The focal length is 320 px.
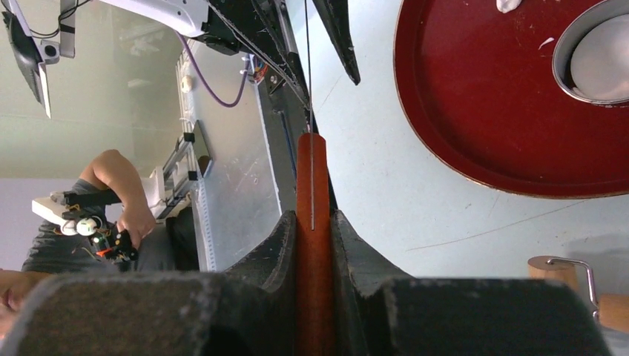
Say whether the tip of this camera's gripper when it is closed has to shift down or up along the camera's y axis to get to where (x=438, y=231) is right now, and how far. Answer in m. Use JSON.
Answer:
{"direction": "down", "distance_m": 0.039}

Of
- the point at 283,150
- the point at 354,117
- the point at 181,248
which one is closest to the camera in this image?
the point at 354,117

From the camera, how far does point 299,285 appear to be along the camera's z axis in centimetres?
10.9

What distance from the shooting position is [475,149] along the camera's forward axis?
1.022 ft

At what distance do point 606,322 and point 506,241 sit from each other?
88 millimetres

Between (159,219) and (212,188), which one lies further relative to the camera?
(159,219)

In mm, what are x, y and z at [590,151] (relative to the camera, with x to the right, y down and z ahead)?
(210, -21, 243)

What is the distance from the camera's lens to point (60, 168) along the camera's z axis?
5.871ft

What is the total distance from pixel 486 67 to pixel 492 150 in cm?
8.1

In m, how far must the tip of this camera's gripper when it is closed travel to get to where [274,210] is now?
0.45

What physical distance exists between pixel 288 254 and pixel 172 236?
1135 millimetres

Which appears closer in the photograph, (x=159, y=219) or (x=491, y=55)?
(x=491, y=55)

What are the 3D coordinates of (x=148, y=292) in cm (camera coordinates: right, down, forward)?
(-1.8, 1.2, 3.3)

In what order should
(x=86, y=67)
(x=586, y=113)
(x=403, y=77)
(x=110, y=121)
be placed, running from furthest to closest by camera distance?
(x=110, y=121)
(x=86, y=67)
(x=403, y=77)
(x=586, y=113)

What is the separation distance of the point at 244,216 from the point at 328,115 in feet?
1.05

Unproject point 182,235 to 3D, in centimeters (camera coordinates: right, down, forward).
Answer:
(-43.9, 18.2, 103.4)

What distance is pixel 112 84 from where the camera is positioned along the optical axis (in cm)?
149.3

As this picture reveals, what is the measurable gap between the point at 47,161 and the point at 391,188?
2.03 m

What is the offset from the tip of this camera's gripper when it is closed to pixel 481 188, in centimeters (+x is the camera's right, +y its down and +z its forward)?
(16.0, -0.8, 16.1)

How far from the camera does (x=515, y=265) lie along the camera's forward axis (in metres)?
0.29

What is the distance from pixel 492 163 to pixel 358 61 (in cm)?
22.8

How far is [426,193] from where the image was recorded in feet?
1.17

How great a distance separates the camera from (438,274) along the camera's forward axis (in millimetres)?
345

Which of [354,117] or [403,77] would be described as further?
[354,117]

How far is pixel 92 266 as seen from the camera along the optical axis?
98.8 centimetres

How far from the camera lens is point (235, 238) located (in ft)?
2.36

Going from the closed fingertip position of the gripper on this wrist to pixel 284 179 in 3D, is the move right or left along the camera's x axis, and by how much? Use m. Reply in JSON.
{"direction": "left", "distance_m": 0.058}
